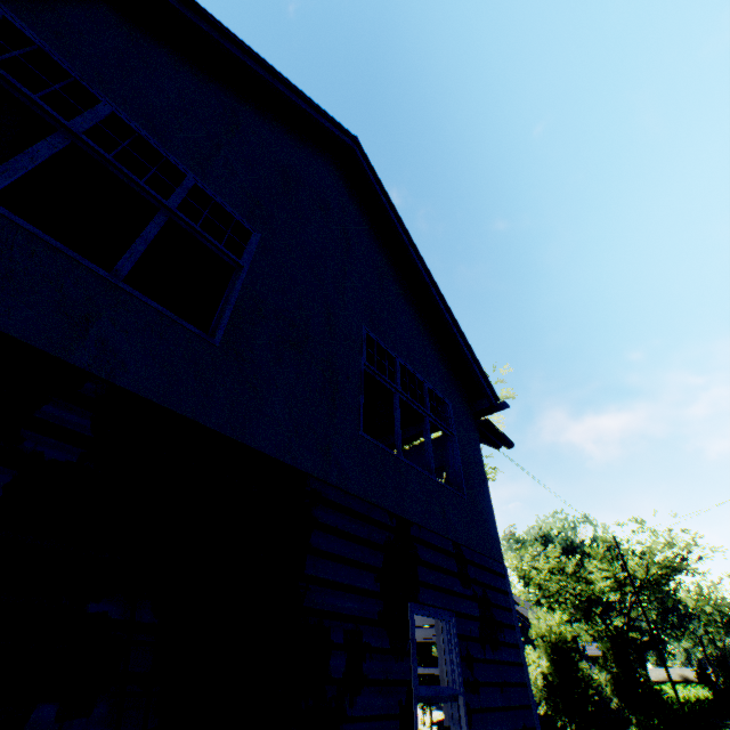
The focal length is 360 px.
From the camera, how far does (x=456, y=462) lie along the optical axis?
6.84m

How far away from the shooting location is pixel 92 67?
378 centimetres

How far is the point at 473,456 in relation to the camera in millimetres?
7508

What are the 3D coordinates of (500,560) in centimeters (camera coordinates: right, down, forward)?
(239, 346, 645)

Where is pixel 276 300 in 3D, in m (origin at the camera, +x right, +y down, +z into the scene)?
(-1.10, -0.80, 4.56)

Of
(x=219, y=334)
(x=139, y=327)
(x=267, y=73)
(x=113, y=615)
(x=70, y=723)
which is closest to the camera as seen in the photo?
(x=70, y=723)

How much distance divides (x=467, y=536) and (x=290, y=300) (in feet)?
15.0

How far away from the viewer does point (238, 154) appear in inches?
208

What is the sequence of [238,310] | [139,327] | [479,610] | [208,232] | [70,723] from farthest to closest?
[208,232], [479,610], [238,310], [139,327], [70,723]

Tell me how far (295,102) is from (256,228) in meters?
3.34

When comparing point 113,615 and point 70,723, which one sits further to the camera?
point 113,615

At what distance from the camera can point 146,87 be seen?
4.32 m

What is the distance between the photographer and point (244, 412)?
347cm

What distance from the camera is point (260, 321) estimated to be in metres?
4.17

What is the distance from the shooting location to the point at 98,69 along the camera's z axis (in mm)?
3838

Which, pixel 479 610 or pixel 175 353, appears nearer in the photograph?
pixel 175 353

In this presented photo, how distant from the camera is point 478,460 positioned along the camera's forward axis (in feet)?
25.0

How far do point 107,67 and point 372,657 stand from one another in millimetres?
6640

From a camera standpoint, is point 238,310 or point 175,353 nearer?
point 175,353

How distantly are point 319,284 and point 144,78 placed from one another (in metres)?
3.17

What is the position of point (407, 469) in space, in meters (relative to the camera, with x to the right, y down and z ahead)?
(0.62, 1.52, 5.32)

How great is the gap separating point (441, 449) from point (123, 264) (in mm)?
8454

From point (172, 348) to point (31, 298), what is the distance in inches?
37.8
